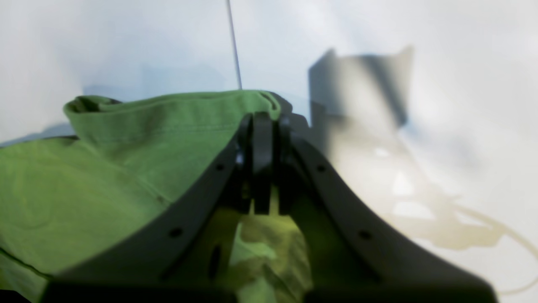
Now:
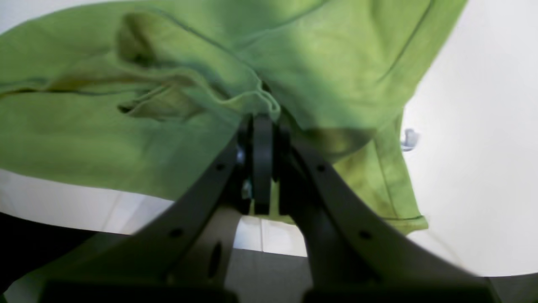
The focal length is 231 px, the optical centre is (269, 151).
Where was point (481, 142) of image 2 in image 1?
out of view
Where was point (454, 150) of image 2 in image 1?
out of view
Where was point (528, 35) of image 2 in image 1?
out of view
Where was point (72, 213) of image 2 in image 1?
out of view
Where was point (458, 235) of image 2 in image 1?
out of view
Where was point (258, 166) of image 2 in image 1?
on the gripper
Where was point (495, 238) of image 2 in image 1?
out of view
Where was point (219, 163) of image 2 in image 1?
on the gripper
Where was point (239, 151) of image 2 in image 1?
on the gripper
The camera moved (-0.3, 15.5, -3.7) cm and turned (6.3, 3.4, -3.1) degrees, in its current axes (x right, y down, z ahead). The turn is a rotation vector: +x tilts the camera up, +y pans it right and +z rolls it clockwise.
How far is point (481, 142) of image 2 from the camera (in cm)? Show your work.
Match in image 1: out of view, so can't triangulate
Estimated depth ≈ 16.3 cm
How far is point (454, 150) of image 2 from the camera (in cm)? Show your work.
Match in image 1: out of view, so can't triangulate
Estimated depth ≈ 16.9 cm
